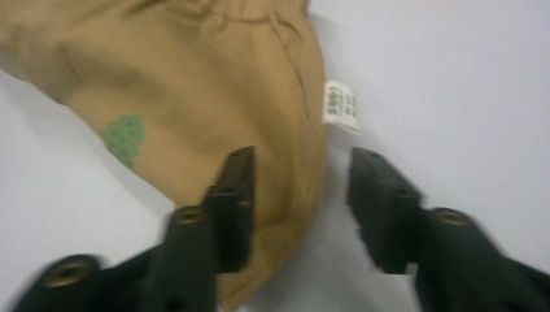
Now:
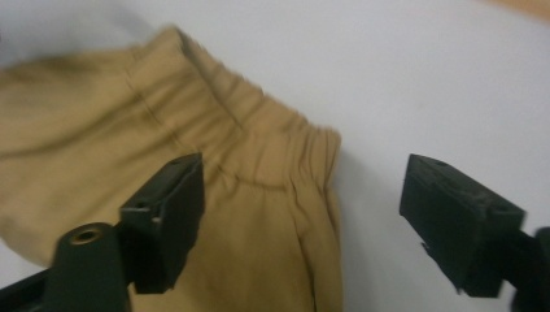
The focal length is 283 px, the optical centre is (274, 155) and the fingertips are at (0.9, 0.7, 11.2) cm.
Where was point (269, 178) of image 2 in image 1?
[253, 14]
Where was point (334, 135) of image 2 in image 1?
out of view
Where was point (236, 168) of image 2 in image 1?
[224, 10]
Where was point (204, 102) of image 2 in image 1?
out of view
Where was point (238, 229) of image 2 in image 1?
[232, 56]
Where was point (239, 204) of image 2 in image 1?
[230, 37]
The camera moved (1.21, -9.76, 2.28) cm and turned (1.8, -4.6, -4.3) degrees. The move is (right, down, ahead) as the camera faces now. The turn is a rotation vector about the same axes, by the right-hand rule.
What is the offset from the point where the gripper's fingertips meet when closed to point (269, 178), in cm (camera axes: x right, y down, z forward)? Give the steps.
In image 1: (253, 14)
Lens distortion: small
Without the rotation = (253, 14) rotated by (-1.8, 4.6, 4.3) degrees = (286, 25)
Parallax in y = 25 - 178 = -153 px
Pixels from centre = 25 - 155 = -130 px
Depth = (focal length × move down - pixels from centre × move ahead) / parallax = (283 × (-9.76) - (-130) × 2.28) / (-153) = (-2762.08 - (-296.4)) / (-153) = -2465.68 / (-153) = 16.1 cm
Right of the camera = (x - centre x) × depth / focal length = (269 - 274) × 16.1 / 283 = -0.3 cm
Down from the camera = (y - centre y) × depth / focal length = (178 - 155) × 16.1 / 283 = 1.3 cm
From the fingertips = (right, down, depth) - fingertips = (-0.3, 1.3, 16.1) - (0.9, 0.7, 11.2) = (-1.2, 0.6, 4.9) cm
Between the fingers? no
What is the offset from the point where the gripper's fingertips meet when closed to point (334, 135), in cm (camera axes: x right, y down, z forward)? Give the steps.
In image 1: out of view, so can't triangulate
Depth ≈ 17.8 cm
Right of the camera = (x - centre x) × depth / focal length = (334 - 274) × 17.8 / 283 = 3.8 cm
Down from the camera = (y - centre y) × depth / focal length = (135 - 155) × 17.8 / 283 = -1.3 cm
From the fingertips = (right, down, depth) - fingertips = (3.8, -1.3, 17.8) - (0.9, 0.7, 11.2) = (2.9, -2.0, 6.6) cm
Between the fingers? no
